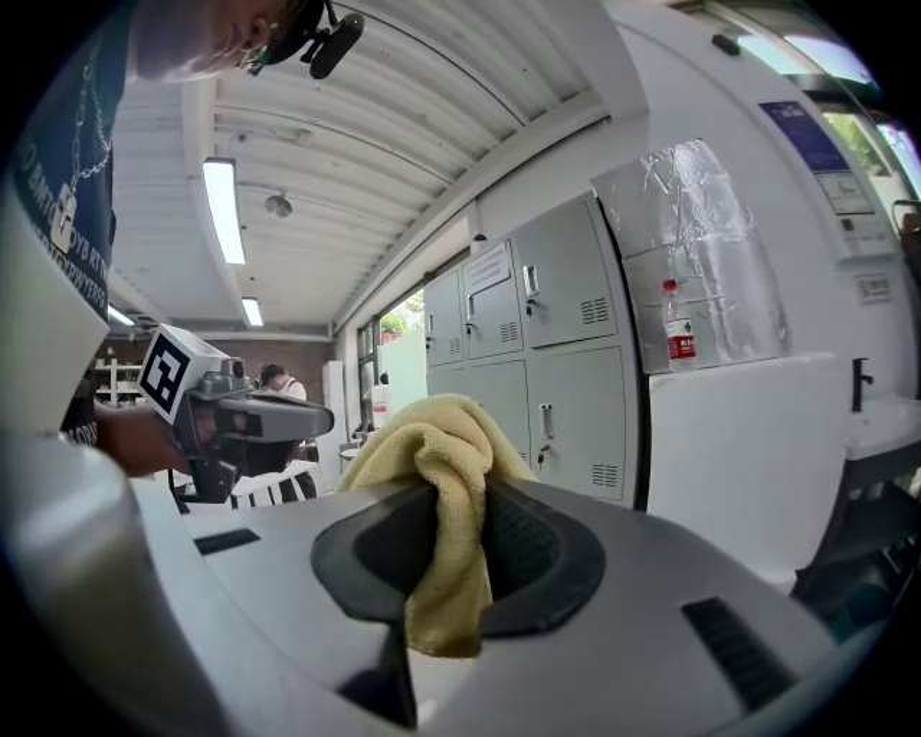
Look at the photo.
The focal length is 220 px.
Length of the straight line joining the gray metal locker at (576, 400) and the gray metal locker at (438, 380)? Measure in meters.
around 0.649 meters
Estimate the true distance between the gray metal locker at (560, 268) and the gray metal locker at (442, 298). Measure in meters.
around 0.590 meters
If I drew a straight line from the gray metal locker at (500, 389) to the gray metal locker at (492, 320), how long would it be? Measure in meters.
around 0.259 meters
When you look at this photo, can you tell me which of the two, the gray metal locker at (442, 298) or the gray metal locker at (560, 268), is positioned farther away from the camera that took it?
the gray metal locker at (442, 298)
